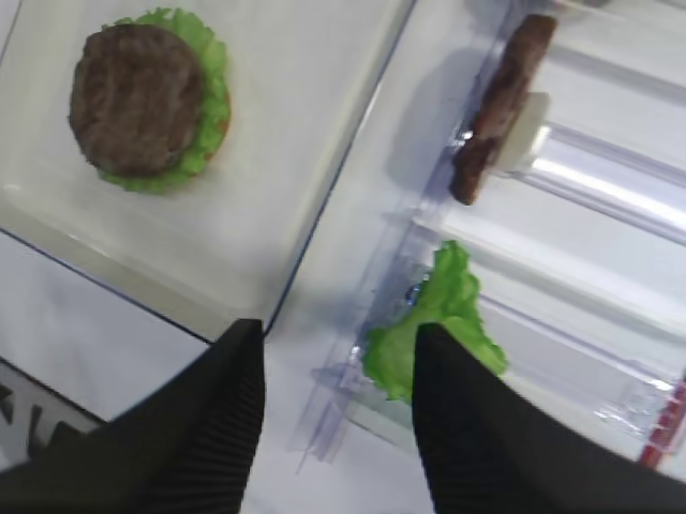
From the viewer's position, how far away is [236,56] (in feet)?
1.105

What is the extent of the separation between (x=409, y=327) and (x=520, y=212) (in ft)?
0.316

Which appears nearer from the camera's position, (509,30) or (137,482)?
(137,482)

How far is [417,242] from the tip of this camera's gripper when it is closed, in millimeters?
199

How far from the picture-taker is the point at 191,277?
34.9 centimetres

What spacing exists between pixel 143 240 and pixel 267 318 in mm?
103

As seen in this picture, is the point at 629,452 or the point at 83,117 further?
the point at 83,117

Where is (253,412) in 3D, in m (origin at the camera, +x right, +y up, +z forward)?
(-0.019, -0.036, 0.108)

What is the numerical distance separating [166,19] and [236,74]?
0.053 meters

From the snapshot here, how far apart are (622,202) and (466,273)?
0.387 feet

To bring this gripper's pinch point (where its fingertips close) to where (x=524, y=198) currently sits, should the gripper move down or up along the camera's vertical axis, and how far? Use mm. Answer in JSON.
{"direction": "up", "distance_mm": 49}

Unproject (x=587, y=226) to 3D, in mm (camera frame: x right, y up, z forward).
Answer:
(134, 8, 292)

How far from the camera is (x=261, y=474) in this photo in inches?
13.41

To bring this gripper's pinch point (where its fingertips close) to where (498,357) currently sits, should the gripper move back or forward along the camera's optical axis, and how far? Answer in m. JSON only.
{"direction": "forward", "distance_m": 0.092}

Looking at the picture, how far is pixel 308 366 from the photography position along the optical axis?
332 mm

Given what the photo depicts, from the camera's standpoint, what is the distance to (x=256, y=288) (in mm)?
338

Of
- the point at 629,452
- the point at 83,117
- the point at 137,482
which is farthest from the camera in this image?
the point at 83,117

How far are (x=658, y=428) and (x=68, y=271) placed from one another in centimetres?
38.3

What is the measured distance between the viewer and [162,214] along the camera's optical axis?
353 millimetres

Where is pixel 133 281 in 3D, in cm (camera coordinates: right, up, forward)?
(-14.4, -2.7, 35.7)

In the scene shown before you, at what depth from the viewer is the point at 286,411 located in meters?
0.336

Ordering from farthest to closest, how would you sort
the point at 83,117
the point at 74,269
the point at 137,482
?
the point at 74,269
the point at 83,117
the point at 137,482

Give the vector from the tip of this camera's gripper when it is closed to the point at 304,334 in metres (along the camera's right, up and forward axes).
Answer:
(-0.026, -0.035, 0.210)

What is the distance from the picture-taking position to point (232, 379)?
0.295ft

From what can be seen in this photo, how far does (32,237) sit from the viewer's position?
36.7 centimetres

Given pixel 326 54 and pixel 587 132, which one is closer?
pixel 587 132

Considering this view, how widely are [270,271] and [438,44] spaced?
0.563 feet
